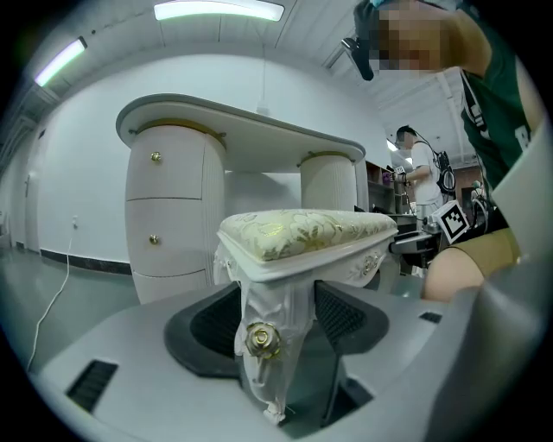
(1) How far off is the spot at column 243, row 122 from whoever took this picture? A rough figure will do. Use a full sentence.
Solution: The spot at column 243, row 122 is at a depth of 36 cm.
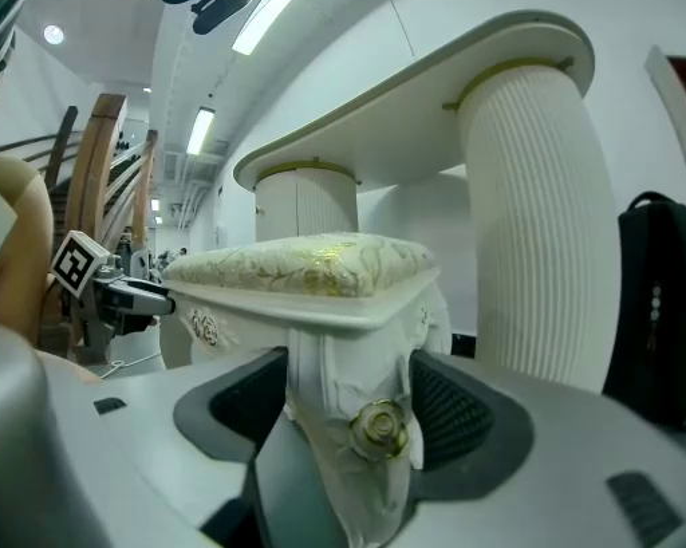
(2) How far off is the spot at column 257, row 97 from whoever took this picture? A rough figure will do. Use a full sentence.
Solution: The spot at column 257, row 97 is at a depth of 197 cm.
